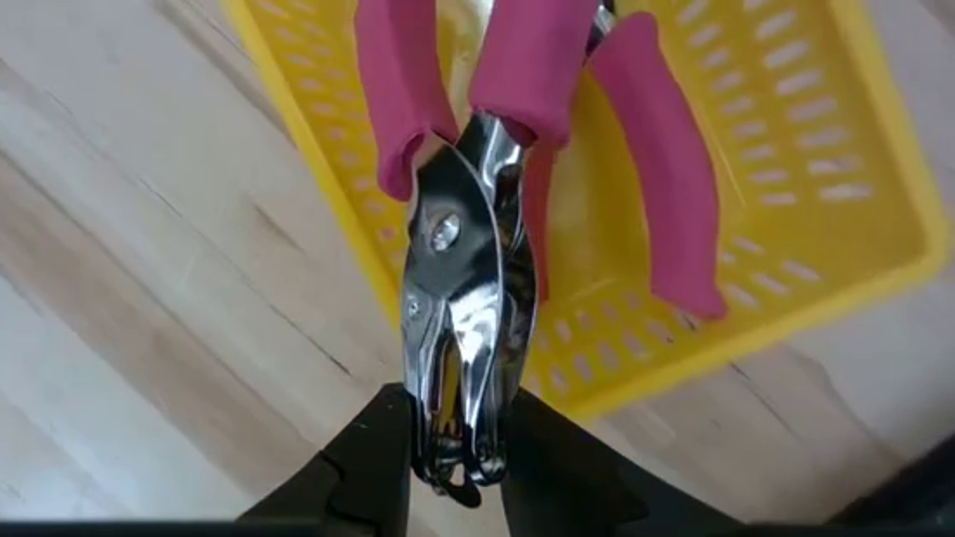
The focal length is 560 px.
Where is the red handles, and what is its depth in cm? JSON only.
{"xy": [661, 172], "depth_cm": 13.2}
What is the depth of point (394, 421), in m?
0.087
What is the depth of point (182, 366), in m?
0.214
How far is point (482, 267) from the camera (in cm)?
9.0
